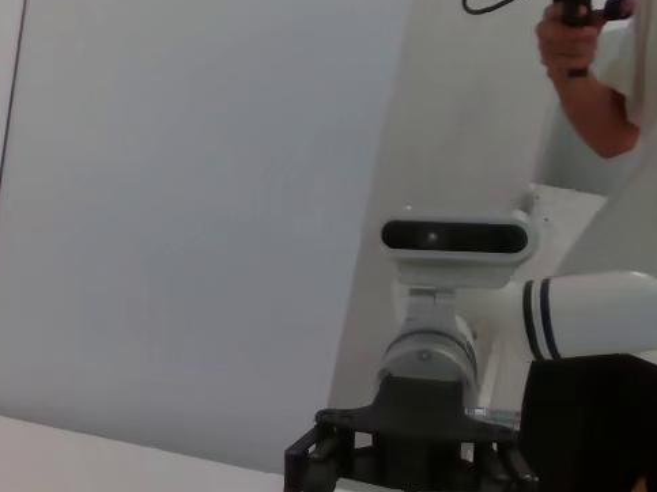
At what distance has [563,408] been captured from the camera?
3.403ft

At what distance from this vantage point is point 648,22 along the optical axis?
3.538 feet

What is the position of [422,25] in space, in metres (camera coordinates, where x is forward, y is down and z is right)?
(1.781, -0.470, 0.199)

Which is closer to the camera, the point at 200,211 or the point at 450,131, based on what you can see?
the point at 200,211

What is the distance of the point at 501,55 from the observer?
178.7 centimetres

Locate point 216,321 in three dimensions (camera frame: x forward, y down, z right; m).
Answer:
(0.838, 0.077, -0.113)

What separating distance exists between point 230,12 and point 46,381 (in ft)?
1.375

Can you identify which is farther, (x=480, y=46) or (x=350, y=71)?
(x=480, y=46)

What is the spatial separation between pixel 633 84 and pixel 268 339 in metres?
0.606

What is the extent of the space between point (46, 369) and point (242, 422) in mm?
205

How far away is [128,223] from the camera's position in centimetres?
83.7

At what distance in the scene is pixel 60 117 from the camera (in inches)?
32.83

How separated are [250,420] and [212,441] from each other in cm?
4.3

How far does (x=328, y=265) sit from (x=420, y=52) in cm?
105.0

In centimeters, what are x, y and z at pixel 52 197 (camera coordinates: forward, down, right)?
(83.2, -4.9, -27.8)

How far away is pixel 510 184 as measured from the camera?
5.913ft

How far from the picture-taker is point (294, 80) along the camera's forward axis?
85.3cm

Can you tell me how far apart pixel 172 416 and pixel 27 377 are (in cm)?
15.1

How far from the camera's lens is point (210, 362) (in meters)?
0.837

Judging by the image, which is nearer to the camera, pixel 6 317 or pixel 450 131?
pixel 6 317

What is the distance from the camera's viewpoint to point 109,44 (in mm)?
842
